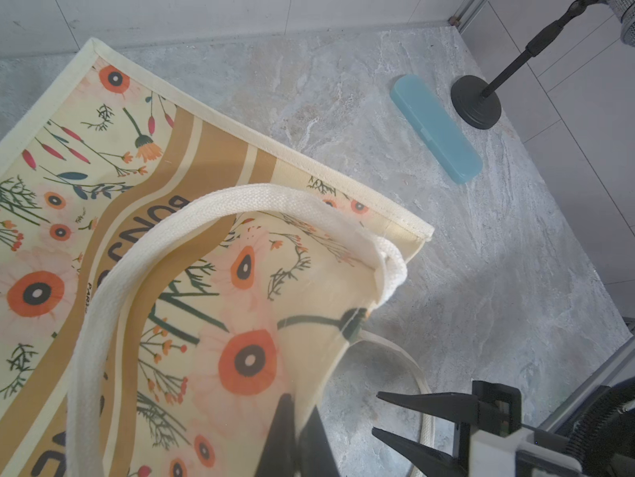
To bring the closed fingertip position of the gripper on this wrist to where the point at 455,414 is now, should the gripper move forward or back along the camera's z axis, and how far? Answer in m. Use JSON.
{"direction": "forward", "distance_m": 0.139}

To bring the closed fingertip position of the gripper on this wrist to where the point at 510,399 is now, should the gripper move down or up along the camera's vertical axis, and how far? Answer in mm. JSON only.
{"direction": "down", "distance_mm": 68}

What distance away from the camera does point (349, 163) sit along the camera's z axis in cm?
43.3

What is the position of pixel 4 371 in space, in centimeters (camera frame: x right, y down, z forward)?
(-28.2, 11.1, 21.1)

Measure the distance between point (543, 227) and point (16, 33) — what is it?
870mm

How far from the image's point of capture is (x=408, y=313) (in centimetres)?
39.5

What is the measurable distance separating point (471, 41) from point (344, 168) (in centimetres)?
52.9

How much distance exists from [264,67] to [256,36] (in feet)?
0.194

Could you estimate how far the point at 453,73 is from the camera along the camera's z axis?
601mm

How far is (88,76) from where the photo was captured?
28.6 centimetres

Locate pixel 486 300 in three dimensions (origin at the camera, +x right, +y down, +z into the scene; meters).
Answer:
(0.272, 0.095, 0.451)

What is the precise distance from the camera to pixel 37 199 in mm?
255

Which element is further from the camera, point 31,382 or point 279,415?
point 31,382

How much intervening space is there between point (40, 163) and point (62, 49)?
19.0 centimetres

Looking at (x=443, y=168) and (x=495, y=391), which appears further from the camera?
(x=443, y=168)

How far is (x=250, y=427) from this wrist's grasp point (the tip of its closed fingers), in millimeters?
39

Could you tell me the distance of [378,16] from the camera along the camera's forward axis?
54.9 cm

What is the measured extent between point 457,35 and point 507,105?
0.613 ft

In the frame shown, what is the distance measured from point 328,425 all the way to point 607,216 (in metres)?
0.668

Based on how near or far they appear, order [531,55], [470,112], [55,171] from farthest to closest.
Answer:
1. [470,112]
2. [531,55]
3. [55,171]

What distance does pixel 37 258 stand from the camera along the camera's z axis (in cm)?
24.6

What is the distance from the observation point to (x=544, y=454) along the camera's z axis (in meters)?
0.163

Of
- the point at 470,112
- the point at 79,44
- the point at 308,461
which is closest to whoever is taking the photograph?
the point at 308,461

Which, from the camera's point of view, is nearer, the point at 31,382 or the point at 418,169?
the point at 31,382

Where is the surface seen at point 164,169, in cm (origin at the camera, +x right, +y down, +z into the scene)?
(-17.0, -7.2, 28.5)

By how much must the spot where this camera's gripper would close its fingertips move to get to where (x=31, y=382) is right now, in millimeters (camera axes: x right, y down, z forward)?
(-254, 68, 123)

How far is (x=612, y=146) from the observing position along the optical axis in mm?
551
